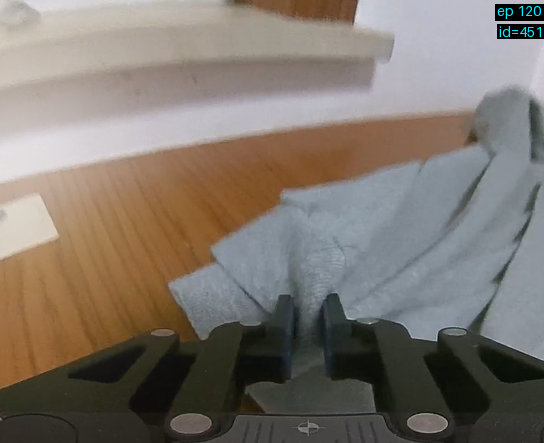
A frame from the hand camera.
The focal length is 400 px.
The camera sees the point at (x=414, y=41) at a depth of 44 centimeters.
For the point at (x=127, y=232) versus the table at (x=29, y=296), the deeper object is the point at (x=127, y=232).
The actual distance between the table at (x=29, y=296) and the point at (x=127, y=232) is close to 8 centimeters.
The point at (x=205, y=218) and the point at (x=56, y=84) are 15 centimeters apart.
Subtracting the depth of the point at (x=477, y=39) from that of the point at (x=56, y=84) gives -26 centimeters.
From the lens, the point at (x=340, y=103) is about 43 centimeters away.
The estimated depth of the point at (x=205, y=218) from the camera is 27 centimeters.
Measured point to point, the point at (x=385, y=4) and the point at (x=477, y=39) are 23 centimeters apart.
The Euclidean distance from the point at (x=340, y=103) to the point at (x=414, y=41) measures 14 centimeters.
